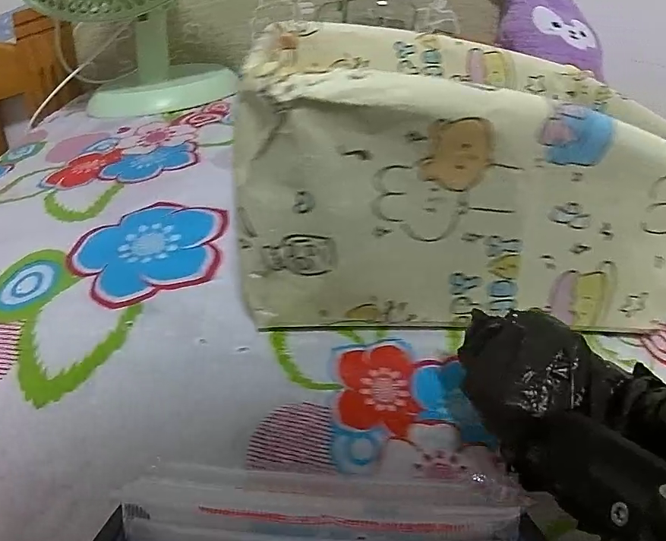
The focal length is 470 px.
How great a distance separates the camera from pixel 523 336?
0.412 ft

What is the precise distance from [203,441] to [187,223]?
0.458ft

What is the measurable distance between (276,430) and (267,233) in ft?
0.206

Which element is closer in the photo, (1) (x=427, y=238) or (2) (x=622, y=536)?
(2) (x=622, y=536)

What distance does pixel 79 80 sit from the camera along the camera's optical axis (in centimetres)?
54.4

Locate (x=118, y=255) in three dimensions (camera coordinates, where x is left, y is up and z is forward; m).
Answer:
(0.107, 0.012, 0.219)

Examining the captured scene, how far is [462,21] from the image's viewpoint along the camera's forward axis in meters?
0.557

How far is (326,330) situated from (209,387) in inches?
1.98

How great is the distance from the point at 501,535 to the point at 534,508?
47 mm

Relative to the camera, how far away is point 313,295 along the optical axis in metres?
0.164

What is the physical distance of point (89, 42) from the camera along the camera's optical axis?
1.717ft

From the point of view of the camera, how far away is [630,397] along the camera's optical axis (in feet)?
0.328

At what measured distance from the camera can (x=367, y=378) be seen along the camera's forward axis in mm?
162

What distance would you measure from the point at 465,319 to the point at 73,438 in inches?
5.95

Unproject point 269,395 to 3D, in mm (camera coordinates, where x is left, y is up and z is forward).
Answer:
(22, -42, 153)

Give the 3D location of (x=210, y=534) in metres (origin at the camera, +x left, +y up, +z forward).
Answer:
(0.027, -0.056, 0.087)

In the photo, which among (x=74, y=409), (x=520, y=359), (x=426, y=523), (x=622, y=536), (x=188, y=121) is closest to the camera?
(x=622, y=536)

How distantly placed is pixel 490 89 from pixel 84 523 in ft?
0.569

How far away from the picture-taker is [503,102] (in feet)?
0.406

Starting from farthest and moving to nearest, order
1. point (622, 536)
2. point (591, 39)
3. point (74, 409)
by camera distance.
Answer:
point (591, 39) → point (74, 409) → point (622, 536)

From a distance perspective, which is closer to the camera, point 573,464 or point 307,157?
point 573,464

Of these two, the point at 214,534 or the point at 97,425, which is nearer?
the point at 214,534

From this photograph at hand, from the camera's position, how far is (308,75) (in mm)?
117
